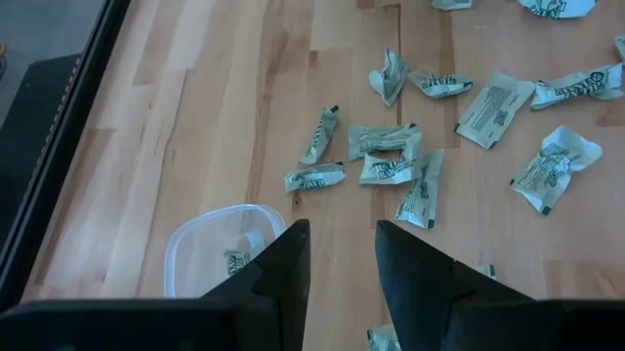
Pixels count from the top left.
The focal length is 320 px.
Cutting a strip off one side of this photo to lose the green packet at [322, 175] but keep the small pale green-and-white paper packet at [417, 208], which side should I cut, left or right?
Answer: Left
After a left-right mirror of this image, would the small pale green-and-white paper packet at [417, 208] sit in the left or right half?
Answer: Left
